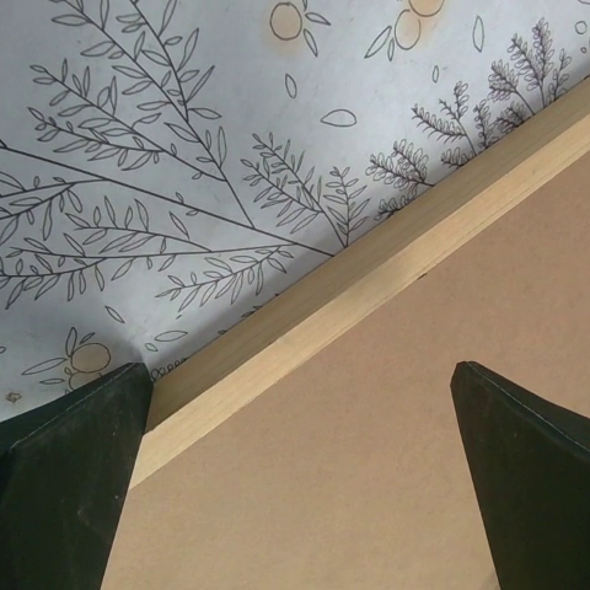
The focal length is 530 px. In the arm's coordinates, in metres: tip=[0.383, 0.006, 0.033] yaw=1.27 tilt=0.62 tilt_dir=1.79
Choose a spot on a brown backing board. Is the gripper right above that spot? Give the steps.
Brown backing board: at (316, 498)
Going straight down, the gripper lands at: (285, 348)
Error right in the picture ~ 0.014 m
Error up in the picture ~ -0.087 m
Picture right, in the arm's axes = (cos(yaw), sin(yaw)) = (cos(1.27), sin(1.27)) = (0.296, 0.955)
Picture up, in the arm's axes = (-sin(yaw), cos(yaw)) = (-0.955, 0.296)
Move = error right * picture right + error up * picture up = 0.014 * (0.296, 0.955) + (-0.087) * (-0.955, 0.296) = (0.087, -0.012) m
Goal = tip + move = (0.383, 0.006) + (0.087, -0.012) = (0.470, -0.006) m
Length of the move = sqrt(0.087**2 + (-0.012)**2) = 0.088 m
Lined up (within 0.02 m)? 0.088 >= 0.02, so no
